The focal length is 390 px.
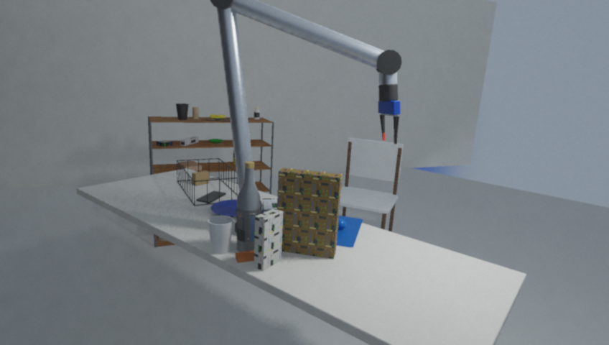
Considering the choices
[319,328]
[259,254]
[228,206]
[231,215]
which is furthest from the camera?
[319,328]

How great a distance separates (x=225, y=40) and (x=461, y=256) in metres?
1.09

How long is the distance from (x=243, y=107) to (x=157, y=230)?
564 mm

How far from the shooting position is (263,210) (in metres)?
1.60

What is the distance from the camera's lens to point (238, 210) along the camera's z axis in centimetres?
126.7

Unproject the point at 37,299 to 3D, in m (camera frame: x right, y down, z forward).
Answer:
(-1.498, 0.712, 2.178)

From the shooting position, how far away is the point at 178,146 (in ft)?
9.23

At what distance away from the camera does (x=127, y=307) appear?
2.15m

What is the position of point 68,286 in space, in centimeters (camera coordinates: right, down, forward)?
(-141.1, 68.1, 231.9)

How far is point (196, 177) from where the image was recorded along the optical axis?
1.97 metres

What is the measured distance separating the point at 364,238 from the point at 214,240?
55.5 cm

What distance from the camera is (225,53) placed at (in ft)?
4.21

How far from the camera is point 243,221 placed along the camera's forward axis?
1.26 m

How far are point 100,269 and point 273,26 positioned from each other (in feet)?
6.81

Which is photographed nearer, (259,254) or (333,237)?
(259,254)

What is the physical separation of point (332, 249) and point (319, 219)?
0.352 ft

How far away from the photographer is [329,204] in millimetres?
1239

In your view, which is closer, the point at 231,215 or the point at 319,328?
the point at 231,215

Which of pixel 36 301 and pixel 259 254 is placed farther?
pixel 36 301

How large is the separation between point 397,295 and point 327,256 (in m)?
0.28

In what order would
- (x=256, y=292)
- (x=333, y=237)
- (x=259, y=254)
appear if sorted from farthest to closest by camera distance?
(x=256, y=292)
(x=333, y=237)
(x=259, y=254)

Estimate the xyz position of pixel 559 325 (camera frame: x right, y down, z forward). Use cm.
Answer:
(145.6, 87.4, 221.1)

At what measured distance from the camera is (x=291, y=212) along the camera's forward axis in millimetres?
1274
